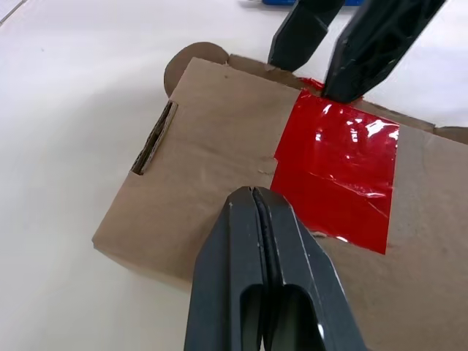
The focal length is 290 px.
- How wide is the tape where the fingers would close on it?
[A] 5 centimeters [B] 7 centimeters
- A
